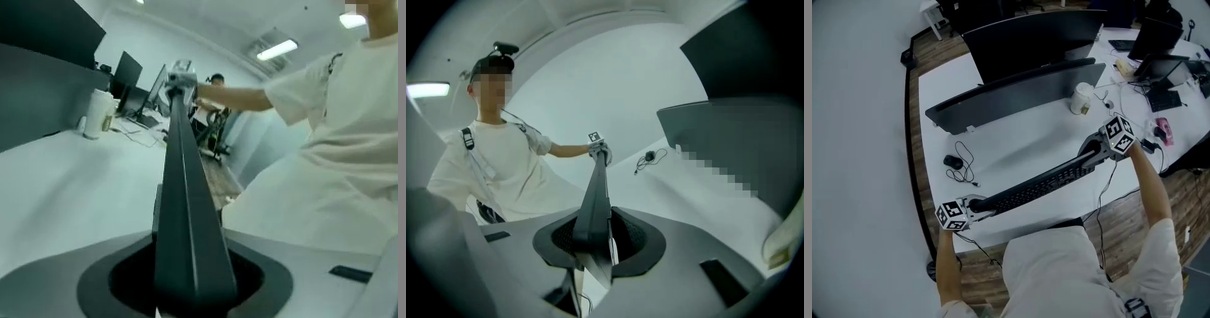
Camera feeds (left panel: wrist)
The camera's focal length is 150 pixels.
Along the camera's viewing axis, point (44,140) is 341 mm out.
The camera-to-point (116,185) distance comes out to 374 mm.
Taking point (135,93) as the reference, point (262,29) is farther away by 1525 mm.
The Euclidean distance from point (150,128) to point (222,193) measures 2074 mm.
